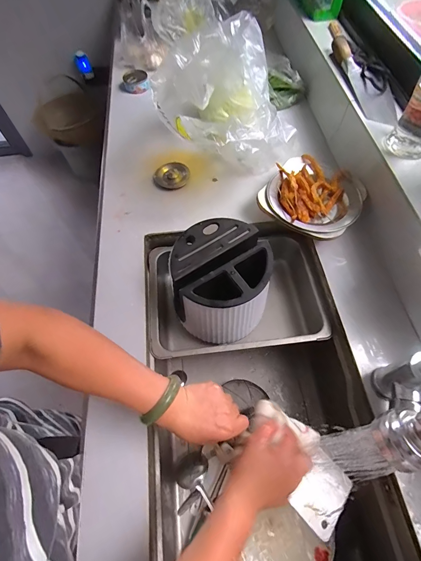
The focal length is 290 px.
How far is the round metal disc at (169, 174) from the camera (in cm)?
69.0
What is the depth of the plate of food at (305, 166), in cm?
62.5
